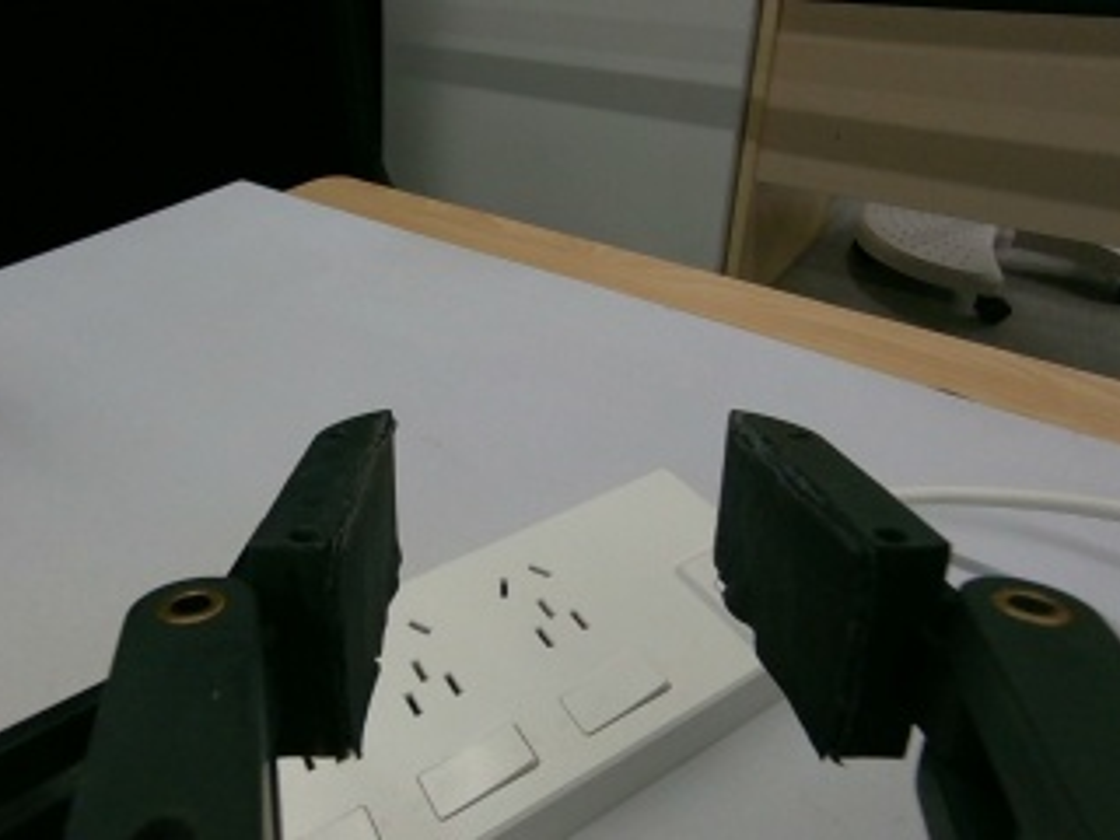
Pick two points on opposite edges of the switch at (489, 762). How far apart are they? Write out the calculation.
True size ≈ 2.8 cm
Edge pixels: (428, 799), (525, 742)
Apparent size = sqrt((525 - 428)^2 + (799 - 742)^2) = 113 px
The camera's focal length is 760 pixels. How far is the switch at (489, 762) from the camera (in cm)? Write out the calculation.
Depth = focal length * true size / apparent size = 760 * 2.8 / 113 = 18.8 cm
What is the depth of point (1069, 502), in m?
0.24
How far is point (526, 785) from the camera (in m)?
0.19
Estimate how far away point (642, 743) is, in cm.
20.1
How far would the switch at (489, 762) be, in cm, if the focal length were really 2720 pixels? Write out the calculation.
Depth = focal length * true size / apparent size = 2720 * 2.8 / 113 = 67.4 cm
